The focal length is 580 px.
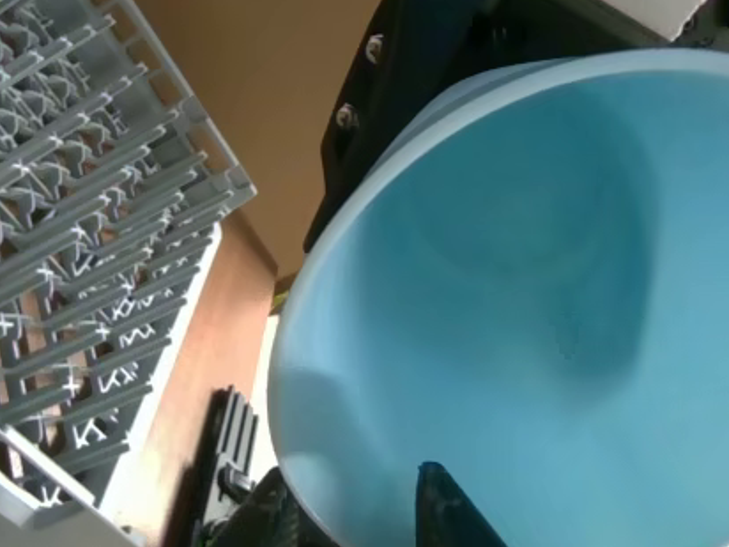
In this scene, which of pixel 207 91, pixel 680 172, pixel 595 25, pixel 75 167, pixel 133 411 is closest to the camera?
pixel 680 172

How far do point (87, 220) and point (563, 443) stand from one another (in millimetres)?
501

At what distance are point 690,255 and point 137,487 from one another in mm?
481

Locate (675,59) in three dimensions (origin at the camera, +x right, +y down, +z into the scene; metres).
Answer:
(0.041, -0.028, 0.076)

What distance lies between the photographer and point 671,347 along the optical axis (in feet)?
0.425

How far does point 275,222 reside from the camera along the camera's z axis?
34.86 inches

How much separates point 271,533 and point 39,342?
1.405 ft

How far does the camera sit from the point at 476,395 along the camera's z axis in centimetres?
14.3

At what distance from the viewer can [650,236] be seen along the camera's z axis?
129 mm

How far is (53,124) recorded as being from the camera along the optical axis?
1.658 ft

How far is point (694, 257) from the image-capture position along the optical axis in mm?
123

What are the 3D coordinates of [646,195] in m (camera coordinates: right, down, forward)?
(0.061, -0.017, 0.125)

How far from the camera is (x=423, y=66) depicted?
129 millimetres

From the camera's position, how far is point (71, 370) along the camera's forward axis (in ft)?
1.429

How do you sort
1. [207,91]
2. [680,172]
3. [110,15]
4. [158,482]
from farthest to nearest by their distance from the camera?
1. [207,91]
2. [110,15]
3. [158,482]
4. [680,172]

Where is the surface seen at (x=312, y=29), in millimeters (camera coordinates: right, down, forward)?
(-61, -287, 682)

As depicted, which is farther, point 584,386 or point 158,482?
point 158,482

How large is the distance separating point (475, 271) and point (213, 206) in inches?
22.18

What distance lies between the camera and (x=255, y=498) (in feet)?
0.257

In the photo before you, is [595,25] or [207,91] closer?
[595,25]

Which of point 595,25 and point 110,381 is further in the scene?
point 110,381

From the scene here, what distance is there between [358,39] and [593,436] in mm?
645

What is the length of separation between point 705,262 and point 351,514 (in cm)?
9.0
